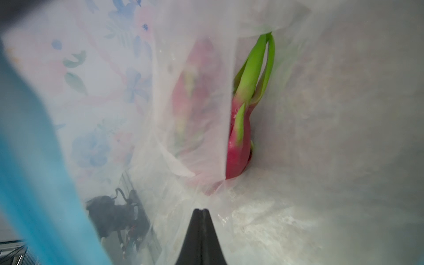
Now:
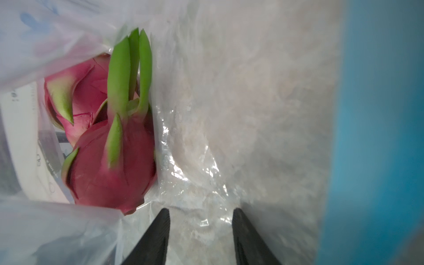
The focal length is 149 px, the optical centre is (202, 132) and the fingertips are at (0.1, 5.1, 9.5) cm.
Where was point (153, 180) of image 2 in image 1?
[248, 165]
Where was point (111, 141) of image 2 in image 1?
[239, 124]
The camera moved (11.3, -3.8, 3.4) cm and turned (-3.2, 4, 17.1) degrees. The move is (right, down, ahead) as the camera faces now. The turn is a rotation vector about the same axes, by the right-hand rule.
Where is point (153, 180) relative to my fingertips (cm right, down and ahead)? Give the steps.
In image 1: (248, 165)
Lens distortion: small
With the camera's turn undone = (248, 165) rotated by (3.2, -4, -17.1) degrees = (243, 143)
Parallax in x = 243 − 153 = 90 px
Pixels from centre = 243 − 202 = 41 px
Depth = (focal length × move right − pixels from centre × move ahead) ÷ parallax = (149 × 11.3 − 41 × 3.4) ÷ 90 = (1683.7 − 139.4) ÷ 90 = 1544.3 ÷ 90 = 17.2 cm
Right of the camera ≈ -5.6 cm
Down from the camera ≈ 5.2 cm
Offset = (right, down, depth) − fingertips = (-5.6, 5.2, 17.2) − (0.1, 5.1, 9.5) = (-5.7, 0.1, 7.7) cm
Between the fingers? no
